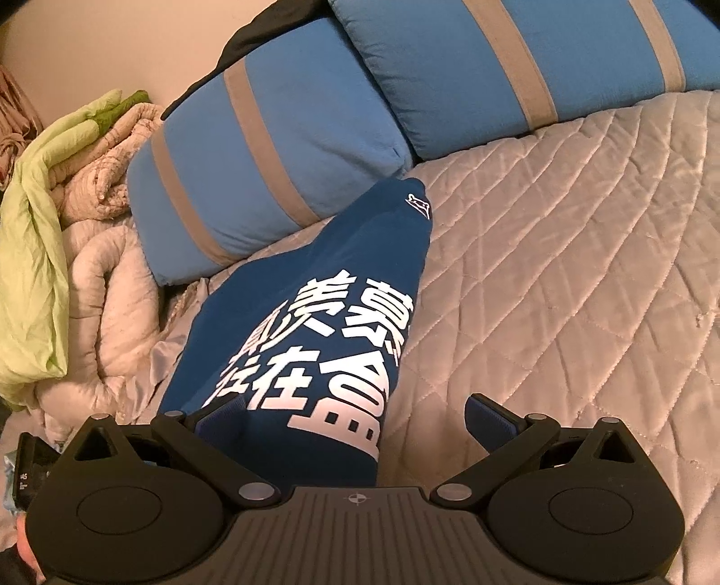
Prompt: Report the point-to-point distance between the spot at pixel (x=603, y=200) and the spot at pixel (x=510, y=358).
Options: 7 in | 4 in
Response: 7 in

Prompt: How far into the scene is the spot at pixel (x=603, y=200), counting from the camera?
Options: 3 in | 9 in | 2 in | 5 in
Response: 9 in

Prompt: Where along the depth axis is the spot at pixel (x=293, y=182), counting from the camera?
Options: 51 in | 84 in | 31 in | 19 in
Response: 19 in

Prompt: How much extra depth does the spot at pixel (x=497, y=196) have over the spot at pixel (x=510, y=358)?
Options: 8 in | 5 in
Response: 5 in

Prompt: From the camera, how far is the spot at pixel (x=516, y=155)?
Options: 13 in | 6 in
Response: 13 in

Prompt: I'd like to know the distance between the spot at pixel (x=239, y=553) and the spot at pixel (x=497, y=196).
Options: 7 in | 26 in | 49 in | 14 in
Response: 14 in

